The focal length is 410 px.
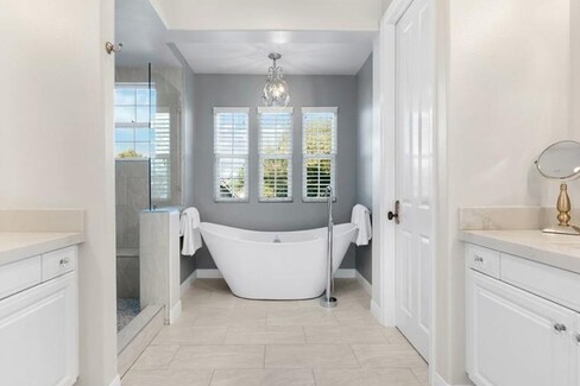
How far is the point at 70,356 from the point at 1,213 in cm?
80

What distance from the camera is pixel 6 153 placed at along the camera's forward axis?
202cm

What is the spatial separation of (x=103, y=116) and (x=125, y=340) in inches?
57.7

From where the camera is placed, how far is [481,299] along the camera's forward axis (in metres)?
1.98

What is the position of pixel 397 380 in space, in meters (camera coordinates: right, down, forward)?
(0.62, 1.09, 2.43)

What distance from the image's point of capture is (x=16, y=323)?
155cm

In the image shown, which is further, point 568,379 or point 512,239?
point 512,239

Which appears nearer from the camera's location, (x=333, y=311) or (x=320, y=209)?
(x=333, y=311)

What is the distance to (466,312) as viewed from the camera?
2.12 m

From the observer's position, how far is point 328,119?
5352 mm

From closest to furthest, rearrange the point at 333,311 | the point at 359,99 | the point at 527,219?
the point at 527,219
the point at 333,311
the point at 359,99

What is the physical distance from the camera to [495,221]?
215 centimetres

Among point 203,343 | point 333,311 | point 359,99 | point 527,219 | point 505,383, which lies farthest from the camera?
point 359,99

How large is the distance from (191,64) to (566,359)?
4.52m

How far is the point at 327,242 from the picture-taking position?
413 cm

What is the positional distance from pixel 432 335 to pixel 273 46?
316 cm

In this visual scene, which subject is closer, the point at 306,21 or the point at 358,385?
the point at 358,385

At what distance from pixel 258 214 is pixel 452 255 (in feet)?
11.0

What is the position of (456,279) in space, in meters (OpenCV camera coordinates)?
(0.86, 0.44, 2.15)

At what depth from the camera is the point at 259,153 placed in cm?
529

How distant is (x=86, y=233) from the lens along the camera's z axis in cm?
203

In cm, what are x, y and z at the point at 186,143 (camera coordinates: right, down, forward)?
(-120, -57, 466)

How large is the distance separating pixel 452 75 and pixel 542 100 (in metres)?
0.49
